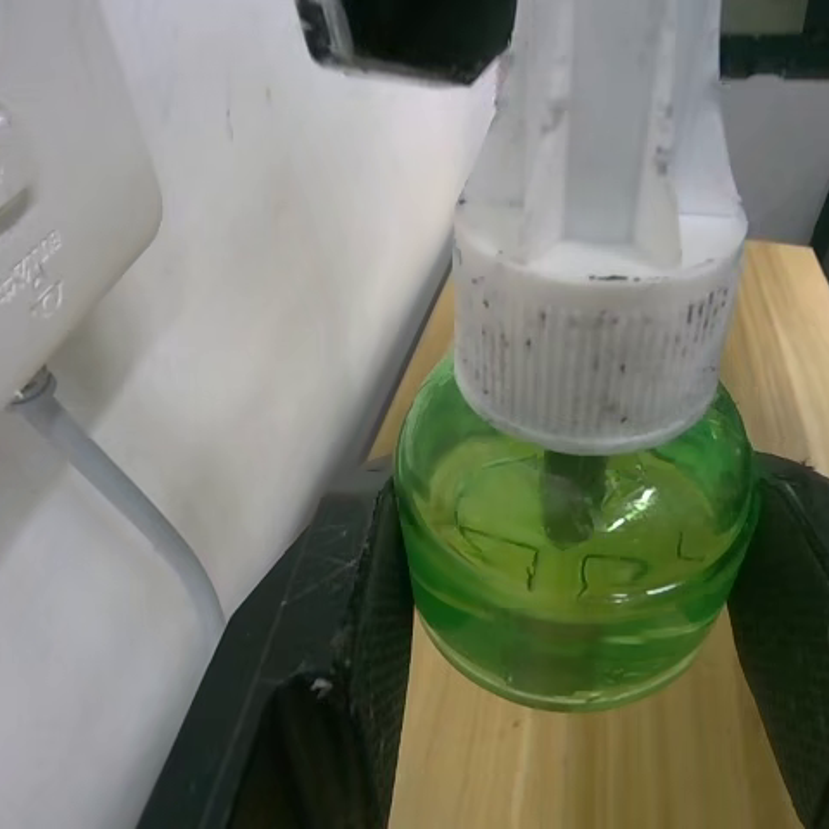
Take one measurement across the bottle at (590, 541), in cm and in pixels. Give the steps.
Physical size ≈ 3.9 cm
Edge pixels: (399, 518), (744, 560)
Size in pixels = sqrt((744 - 399)^2 + (560 - 518)^2) = 348 px
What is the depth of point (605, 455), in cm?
6.4
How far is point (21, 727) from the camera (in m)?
0.17
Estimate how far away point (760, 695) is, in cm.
7.7
